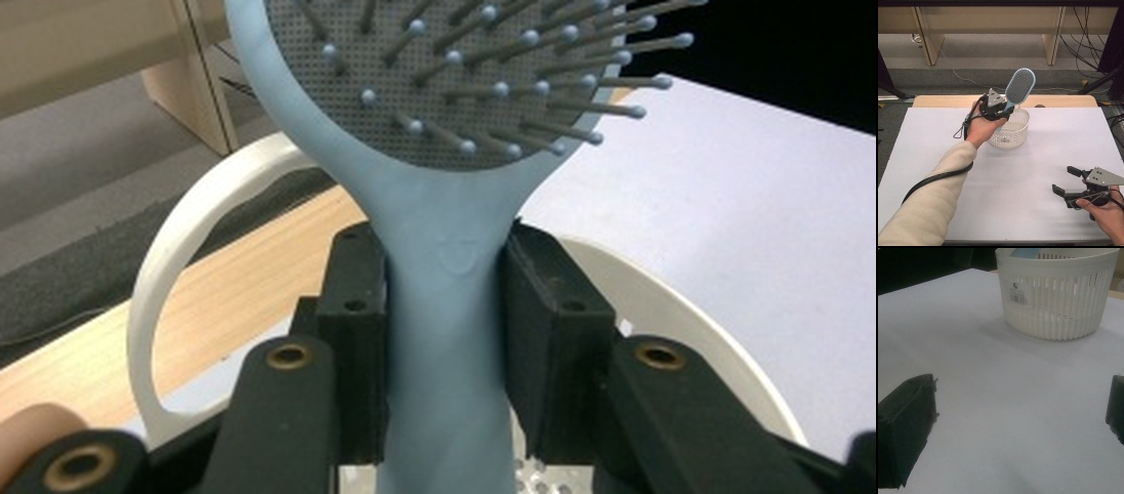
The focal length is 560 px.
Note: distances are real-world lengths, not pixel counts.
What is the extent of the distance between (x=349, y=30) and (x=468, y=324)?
5.0cm

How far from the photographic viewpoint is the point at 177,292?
0.325 metres

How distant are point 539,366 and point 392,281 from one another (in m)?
0.027

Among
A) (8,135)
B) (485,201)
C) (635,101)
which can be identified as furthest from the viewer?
(8,135)

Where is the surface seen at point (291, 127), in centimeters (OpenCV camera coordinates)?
(-2.3, -1.9, 8.4)

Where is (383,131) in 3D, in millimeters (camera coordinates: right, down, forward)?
(-9, -18, 85)

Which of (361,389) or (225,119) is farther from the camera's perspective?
(225,119)

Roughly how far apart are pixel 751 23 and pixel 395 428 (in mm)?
876

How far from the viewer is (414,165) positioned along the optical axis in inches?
3.46

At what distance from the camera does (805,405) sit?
0.243 m

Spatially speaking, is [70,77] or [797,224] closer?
[797,224]

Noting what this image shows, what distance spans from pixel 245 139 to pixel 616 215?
1.558 metres

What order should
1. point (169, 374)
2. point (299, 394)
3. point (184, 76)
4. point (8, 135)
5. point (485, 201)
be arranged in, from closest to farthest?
point (299, 394), point (485, 201), point (169, 374), point (184, 76), point (8, 135)

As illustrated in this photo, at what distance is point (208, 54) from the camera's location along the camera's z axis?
4.748 feet

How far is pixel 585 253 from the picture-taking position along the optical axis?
0.165 metres

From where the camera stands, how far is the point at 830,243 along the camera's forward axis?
0.314 meters

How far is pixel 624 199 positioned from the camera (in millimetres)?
345

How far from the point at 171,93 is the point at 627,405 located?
197.6cm

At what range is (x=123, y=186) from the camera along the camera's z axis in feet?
5.143

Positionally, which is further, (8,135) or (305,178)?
(8,135)

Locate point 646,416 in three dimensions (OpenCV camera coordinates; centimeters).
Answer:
(2.3, 1.8, 6.4)

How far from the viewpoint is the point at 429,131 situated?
0.284ft

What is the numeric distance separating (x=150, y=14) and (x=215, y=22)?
17.1cm
